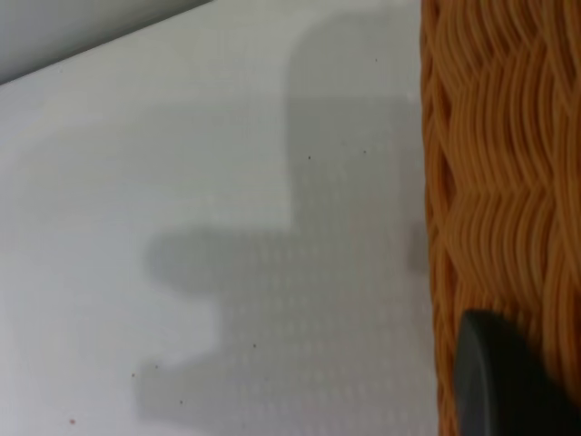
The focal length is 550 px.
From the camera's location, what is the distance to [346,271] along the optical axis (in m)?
0.283

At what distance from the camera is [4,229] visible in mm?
277

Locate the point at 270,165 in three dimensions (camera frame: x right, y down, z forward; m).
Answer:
(-0.014, -0.031, 0.291)

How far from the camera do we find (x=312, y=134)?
295 mm

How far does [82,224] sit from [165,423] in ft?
0.346

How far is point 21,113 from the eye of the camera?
28.9cm

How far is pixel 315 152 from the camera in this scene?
293mm

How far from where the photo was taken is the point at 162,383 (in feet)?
0.873

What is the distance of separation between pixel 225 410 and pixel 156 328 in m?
0.051

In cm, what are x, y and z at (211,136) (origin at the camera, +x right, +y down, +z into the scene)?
(-4.5, -4.6, 29.2)

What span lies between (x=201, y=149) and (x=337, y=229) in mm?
82

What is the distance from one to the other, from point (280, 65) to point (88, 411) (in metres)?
0.198

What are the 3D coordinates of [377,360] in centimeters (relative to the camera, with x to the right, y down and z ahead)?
(4.0, 6.7, 27.4)

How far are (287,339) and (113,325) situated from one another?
0.278 ft

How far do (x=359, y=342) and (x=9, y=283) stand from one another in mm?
173

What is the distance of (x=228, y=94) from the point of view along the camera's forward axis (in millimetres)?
296

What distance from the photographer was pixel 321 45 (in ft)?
0.995

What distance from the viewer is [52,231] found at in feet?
0.913
